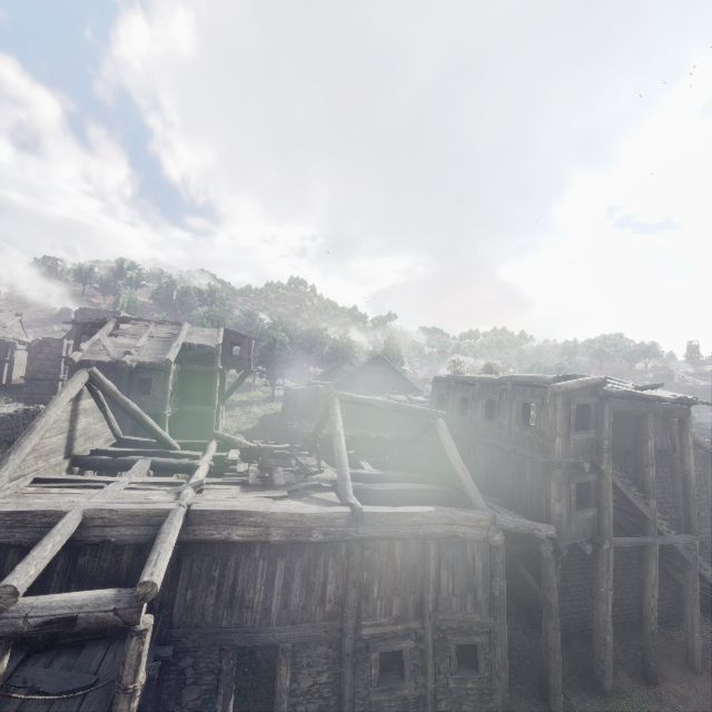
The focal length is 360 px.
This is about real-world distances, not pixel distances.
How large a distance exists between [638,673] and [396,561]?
38.0 feet

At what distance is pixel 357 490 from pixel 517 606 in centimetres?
1032

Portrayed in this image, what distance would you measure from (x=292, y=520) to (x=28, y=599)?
5.37 metres

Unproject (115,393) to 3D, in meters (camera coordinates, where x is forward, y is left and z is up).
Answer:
(13.41, 9.08, -1.40)

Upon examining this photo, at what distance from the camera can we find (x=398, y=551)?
1049cm

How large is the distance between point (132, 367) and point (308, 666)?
1728 cm

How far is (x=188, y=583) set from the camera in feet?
29.5

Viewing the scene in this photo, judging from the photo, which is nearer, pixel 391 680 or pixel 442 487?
pixel 391 680

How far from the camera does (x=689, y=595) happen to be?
46.3 ft

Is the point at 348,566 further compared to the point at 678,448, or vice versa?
the point at 678,448

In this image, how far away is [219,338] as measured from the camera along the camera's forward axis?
2522 cm

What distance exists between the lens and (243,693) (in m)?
10.3

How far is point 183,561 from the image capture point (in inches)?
354

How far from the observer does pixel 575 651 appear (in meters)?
14.1

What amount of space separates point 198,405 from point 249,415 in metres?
13.8

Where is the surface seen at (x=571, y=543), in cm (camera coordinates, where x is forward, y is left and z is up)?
(1232, -745, -649)

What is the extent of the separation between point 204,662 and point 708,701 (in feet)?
56.6

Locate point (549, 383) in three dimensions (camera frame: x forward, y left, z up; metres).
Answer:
(13.24, -7.18, -1.01)

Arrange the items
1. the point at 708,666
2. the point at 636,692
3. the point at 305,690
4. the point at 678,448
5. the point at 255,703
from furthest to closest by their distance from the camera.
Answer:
the point at 678,448 > the point at 708,666 > the point at 636,692 > the point at 255,703 > the point at 305,690

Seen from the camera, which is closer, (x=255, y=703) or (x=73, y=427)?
(x=255, y=703)

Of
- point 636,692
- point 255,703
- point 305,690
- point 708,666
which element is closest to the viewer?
point 305,690

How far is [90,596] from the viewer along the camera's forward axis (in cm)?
671

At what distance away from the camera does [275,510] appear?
989 cm
